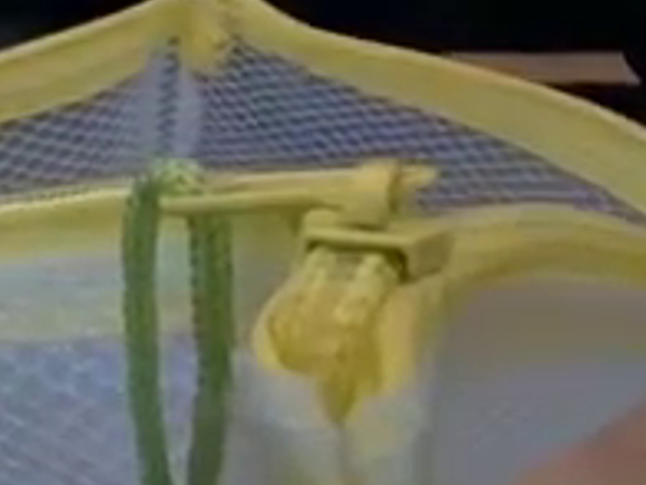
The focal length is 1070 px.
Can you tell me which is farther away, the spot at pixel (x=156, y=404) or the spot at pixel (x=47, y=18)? the spot at pixel (x=47, y=18)
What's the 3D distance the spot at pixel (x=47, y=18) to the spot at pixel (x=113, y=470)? around 20.5 inches
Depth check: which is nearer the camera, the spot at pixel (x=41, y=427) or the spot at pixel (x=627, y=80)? the spot at pixel (x=41, y=427)
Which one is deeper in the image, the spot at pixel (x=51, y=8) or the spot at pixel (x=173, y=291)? the spot at pixel (x=51, y=8)
